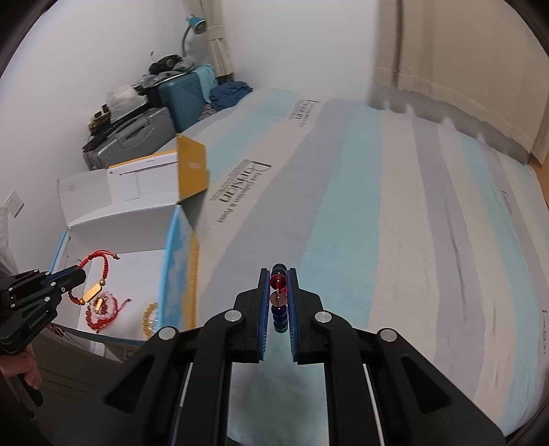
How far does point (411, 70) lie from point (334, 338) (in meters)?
1.09

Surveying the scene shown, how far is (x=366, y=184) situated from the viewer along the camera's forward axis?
0.55m

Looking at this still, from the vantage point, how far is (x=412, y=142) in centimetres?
70.4

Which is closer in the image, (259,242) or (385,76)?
(259,242)

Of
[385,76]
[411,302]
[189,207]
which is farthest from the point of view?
[385,76]

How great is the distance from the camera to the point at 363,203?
0.49 meters

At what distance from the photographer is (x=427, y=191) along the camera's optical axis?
52.4 centimetres

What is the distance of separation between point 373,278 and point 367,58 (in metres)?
1.06

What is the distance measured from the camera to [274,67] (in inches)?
38.11

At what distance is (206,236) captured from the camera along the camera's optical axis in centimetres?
43.3

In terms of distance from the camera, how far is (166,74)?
771mm

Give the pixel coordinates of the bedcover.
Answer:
(377, 223)

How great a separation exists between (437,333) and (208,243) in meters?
0.49

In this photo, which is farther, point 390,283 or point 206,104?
point 206,104

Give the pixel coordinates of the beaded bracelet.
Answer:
(278,292)

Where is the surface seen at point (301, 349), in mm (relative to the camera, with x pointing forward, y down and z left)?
(62, 42, -7)

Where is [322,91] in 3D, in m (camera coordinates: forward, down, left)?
(0.993, -0.738, -0.230)

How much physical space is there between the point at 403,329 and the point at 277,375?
0.728ft

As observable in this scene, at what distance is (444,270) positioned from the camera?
1.141 feet
